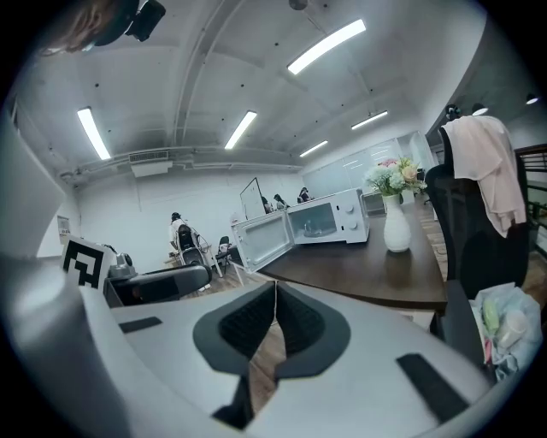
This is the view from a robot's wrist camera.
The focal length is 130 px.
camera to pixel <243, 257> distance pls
1.9 feet
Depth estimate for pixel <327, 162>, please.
17.3 feet
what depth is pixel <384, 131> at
11.0 feet
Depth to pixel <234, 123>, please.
10.1 feet
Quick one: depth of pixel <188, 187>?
10.7 feet
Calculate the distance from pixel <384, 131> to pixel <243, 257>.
19.7 feet
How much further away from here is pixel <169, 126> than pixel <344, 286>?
5.5 feet
